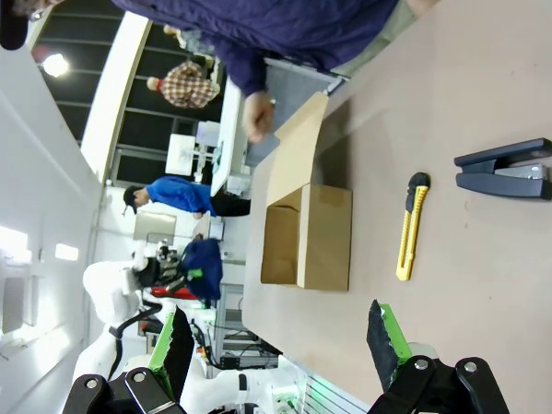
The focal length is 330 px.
viewer distance to the spot at pixel (22, 95):
7 feet.
farther target (the bright lamp seen at (56, 64), the spot at pixel (179, 152)):
The spot at pixel (179, 152).
the spot at pixel (147, 218) depth (from camera):
20 feet.
range the bright lamp seen at (56, 64) to the spot at pixel (62, 270):
10 feet.
the spot at pixel (77, 344)-to-spot at pixel (115, 244) depth gap:
5 feet.
the spot at pixel (131, 29)-the spot at pixel (62, 270) closer to camera:
The spot at pixel (62, 270).
